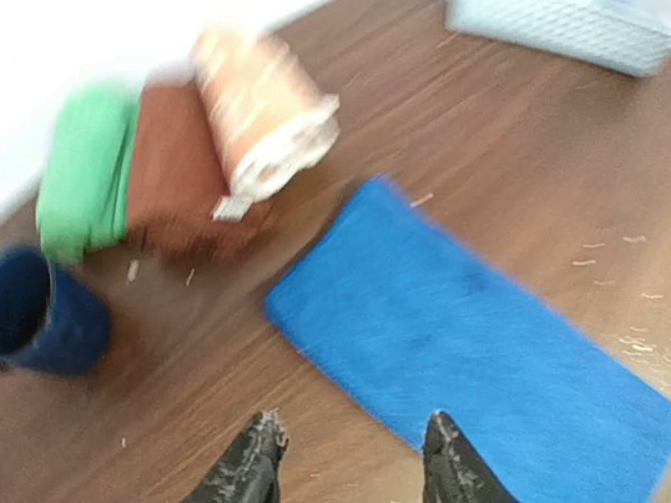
Find: distance between gripper tips and the blue towel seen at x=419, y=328. Use centimetres. No need to be exact. Answer in JSON.
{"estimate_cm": 21}
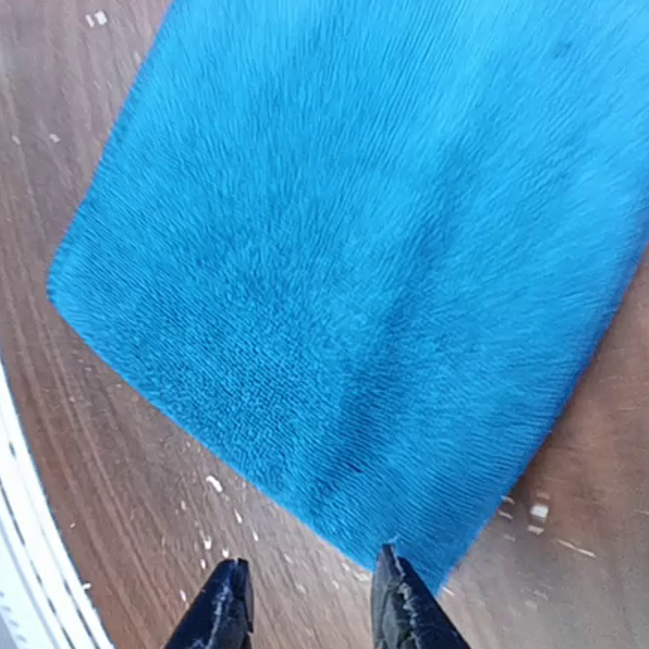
Find: distance between gripper tips and the blue towel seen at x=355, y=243. Use centimetres. No need to be exact. Answer in JSON.
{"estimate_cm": 7}
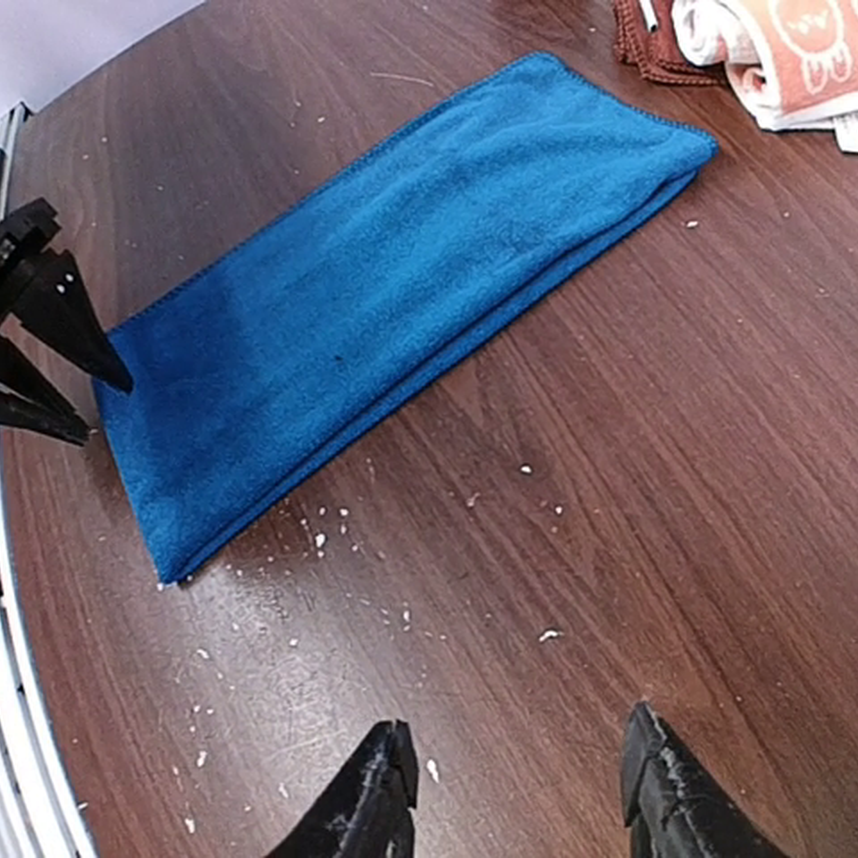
Find: distance between gripper tips and the blue towel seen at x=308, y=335. Use centimetres. No need to be exact. Answer in JSON.
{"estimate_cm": 23}
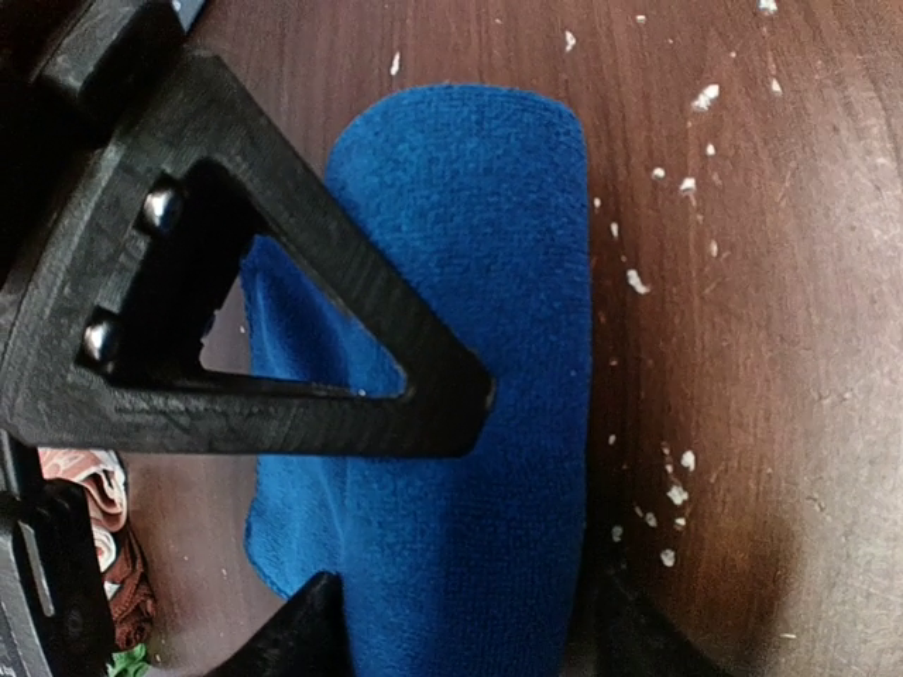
Find: distance between gripper tips and the blue towel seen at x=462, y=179. Use centimetres. No need to be exact. Answer in JSON.
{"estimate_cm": 8}
